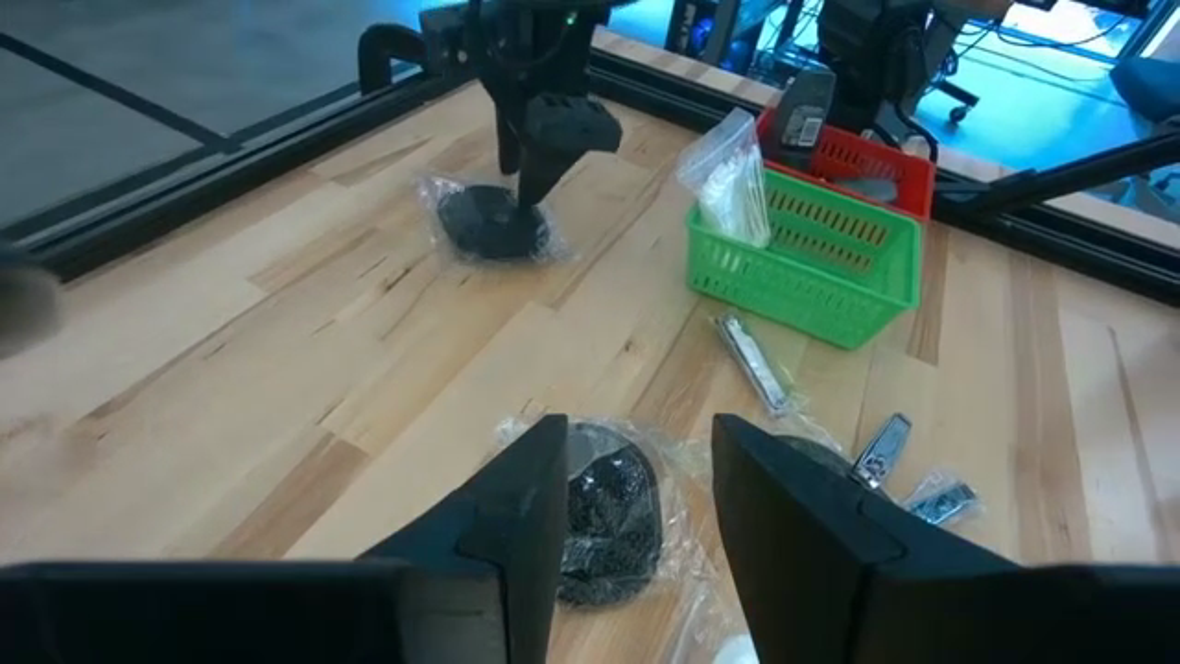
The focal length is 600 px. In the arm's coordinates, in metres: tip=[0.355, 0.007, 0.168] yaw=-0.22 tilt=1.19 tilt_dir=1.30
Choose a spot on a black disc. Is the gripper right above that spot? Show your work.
Black disc: at (498, 231)
Where the gripper would land: below the picture
Error right in the picture ≈ -0.059 m
Error up in the picture ≈ 0.298 m
Picture right, in the arm's axes = (cos(yaw), sin(yaw)) = (cos(-0.22), sin(-0.22)) = (0.976, -0.218)
Picture up, in the arm's axes = (-sin(yaw), cos(yaw)) = (0.218, 0.976)
Move = error right × picture right + error up × picture up = -0.059 × (0.976, -0.218) + 0.298 × (0.218, 0.976) = (0.007, 0.304) m
New position = tip + move = (0.355, 0.007) + (0.007, 0.304) = (0.362, 0.311) m
Length of the move = √(0.007² + 0.304²) = 0.304 m
Lined up (within 0.02 m)? 0.304 ≥ 0.02, so no
